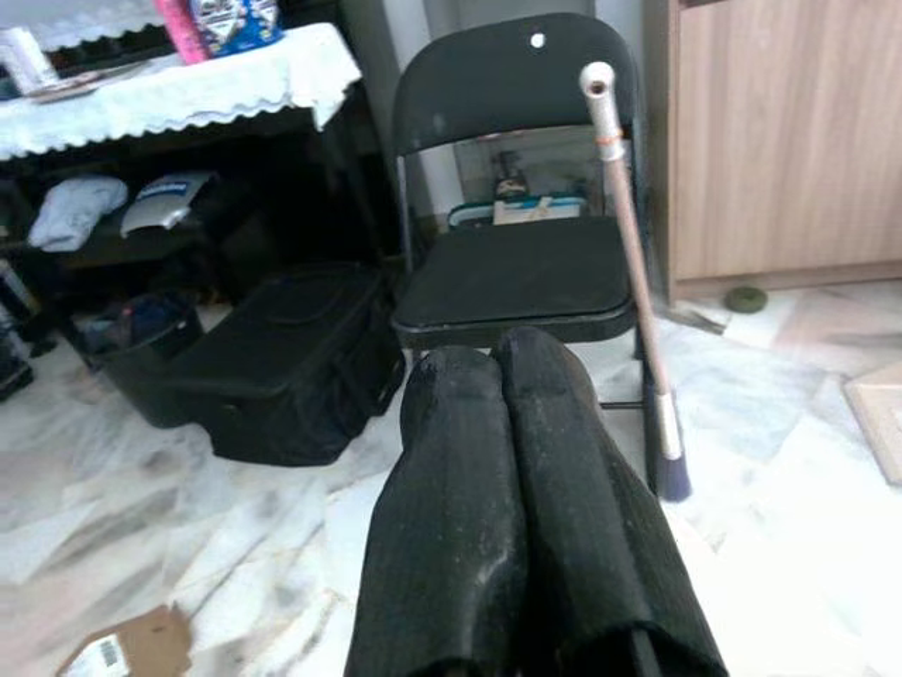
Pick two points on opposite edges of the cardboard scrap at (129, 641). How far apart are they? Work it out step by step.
True size: about 18.8 cm
Edge pixels: (83, 641), (190, 641)
Size in the image = 190 - 83 = 107 px
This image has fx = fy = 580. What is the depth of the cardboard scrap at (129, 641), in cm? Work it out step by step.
Distance from the camera = focal length * true size / size in the image = 580 * 18.8 / 107 = 101.9 cm
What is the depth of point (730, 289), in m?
1.42
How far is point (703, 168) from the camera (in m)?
1.23
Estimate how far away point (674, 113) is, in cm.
117.6
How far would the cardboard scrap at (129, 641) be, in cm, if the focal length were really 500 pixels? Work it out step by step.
Distance from the camera = focal length * true size / size in the image = 500 * 18.8 / 107 = 87.9 cm
